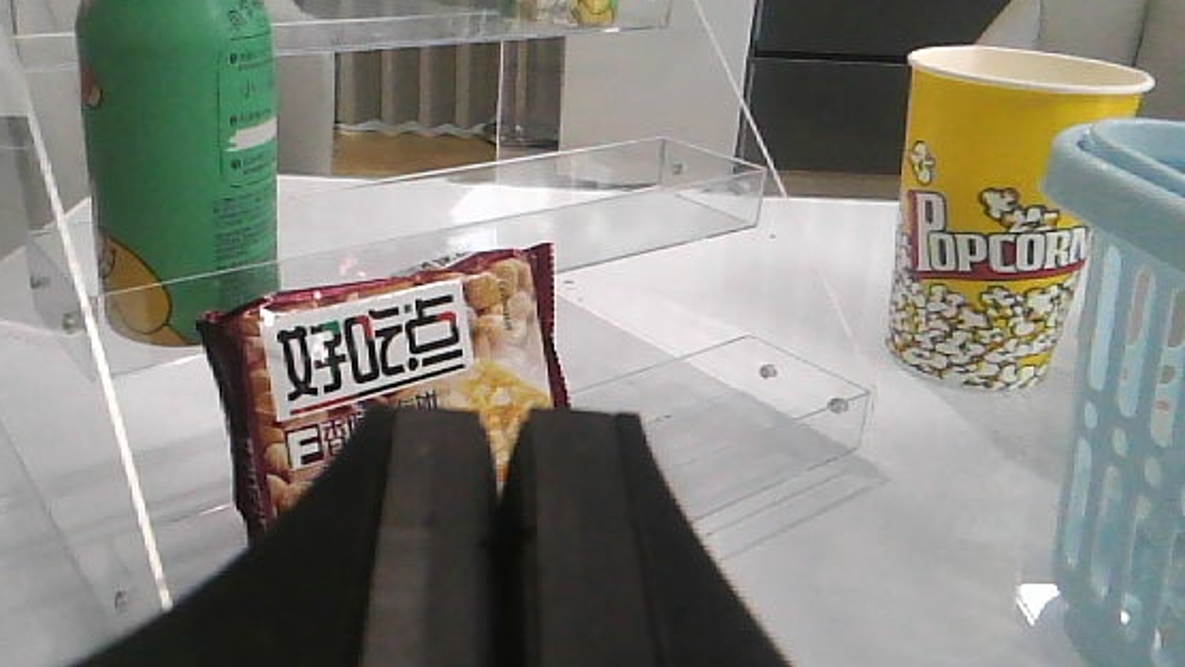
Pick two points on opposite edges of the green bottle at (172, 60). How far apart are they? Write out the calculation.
True size ≈ 6.2 cm
Edges: (81, 68), (271, 53)
Size in pixels = √((271 - 81)² + (68 - 53)²) = 191 px
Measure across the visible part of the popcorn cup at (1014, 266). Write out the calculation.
True size ≈ 19.0 cm
Edges: (1005, 388), (1031, 53)
Size in pixels = √((1031 - 1005)² + (388 - 53)²) = 336 px
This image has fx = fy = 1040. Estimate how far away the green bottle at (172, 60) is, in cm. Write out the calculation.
Depth = focal length · true size / size in pixels = 1040 · 6.2 / 191 = 33.8 cm
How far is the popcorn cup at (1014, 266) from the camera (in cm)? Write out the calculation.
Depth = focal length · true size / size in pixels = 1040 · 19.0 / 336 = 58.8 cm
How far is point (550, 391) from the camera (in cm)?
41.3
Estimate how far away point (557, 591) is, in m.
0.081
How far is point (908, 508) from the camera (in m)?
0.478
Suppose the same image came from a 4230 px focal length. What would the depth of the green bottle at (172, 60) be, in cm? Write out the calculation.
Depth = focal length · true size / size in pixels = 4230 · 6.2 / 191 = 137.3 cm
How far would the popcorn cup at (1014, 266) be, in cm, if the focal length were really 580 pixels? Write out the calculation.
Depth = focal length · true size / size in pixels = 580 · 19.0 / 336 = 32.8 cm
